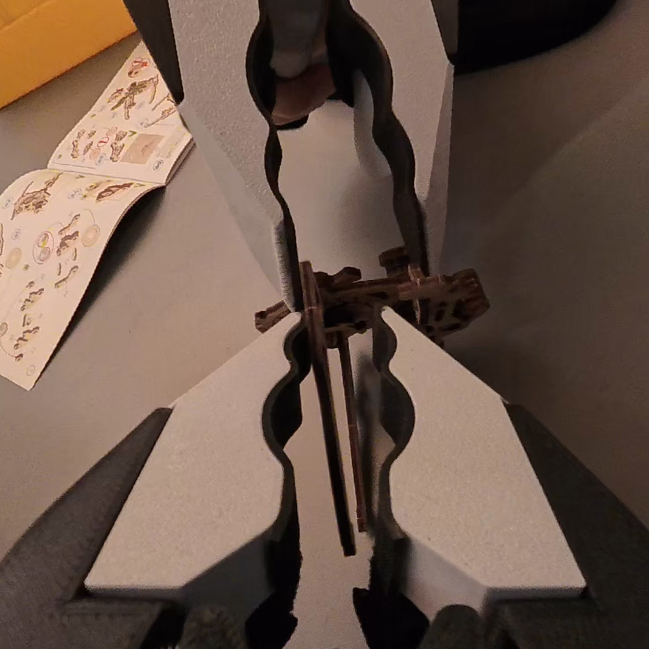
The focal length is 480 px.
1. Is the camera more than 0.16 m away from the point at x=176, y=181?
yes
